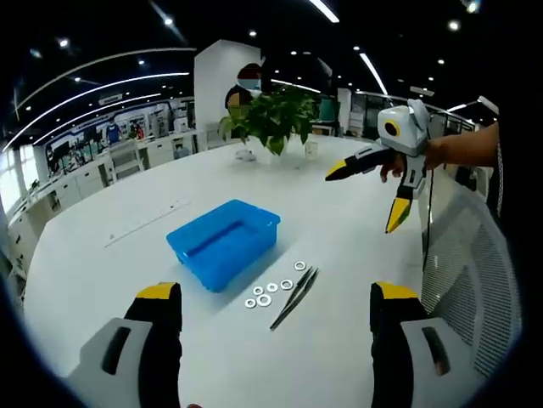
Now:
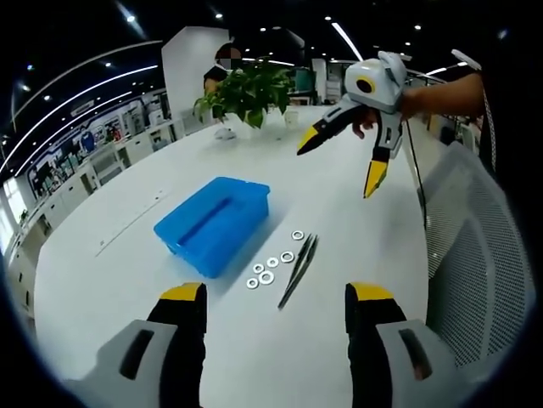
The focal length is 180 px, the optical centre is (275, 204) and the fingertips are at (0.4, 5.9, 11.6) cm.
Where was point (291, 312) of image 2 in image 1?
[285, 332]
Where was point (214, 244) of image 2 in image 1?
[221, 262]
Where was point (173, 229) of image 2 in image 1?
[185, 240]
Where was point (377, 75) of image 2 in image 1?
[402, 118]
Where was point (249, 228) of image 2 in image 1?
[256, 252]
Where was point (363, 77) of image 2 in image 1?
[390, 121]
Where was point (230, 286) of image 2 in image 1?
[229, 302]
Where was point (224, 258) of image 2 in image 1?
[228, 276]
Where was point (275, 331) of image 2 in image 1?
[269, 348]
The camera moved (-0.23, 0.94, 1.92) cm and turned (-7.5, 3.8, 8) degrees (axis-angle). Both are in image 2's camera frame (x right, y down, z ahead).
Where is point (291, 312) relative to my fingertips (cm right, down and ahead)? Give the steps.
Same point in image 1: (285, 332)
Lens distortion: too large to triangulate
Estimated depth ≈ 17.5 cm
Right of the camera ≈ 1.9 cm
Down from the camera ≈ 12.0 cm
From the fingertips = (right, down, depth) - fingertips = (1.9, 12.0, 17.5) - (0.4, 5.9, 11.6) = (1.5, 6.1, 5.9) cm
Between the fingers? no
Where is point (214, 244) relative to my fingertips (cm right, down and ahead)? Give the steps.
Same point in image 1: (221, 262)
Lens distortion: small
Without the rotation = (221, 262) rotated by (7.5, -3.8, -8) degrees = (217, 245)
Disparity in x = 217 - 214 = 3 px, too small to triangulate
Estimated depth ≈ 19.8 cm
Right of the camera ≈ -7.2 cm
Down from the camera ≈ 4.7 cm
From the fingertips = (right, down, depth) - fingertips = (-7.2, 4.7, 19.8) - (0.4, 5.9, 11.6) = (-7.6, -1.2, 8.2) cm
Between the fingers? no
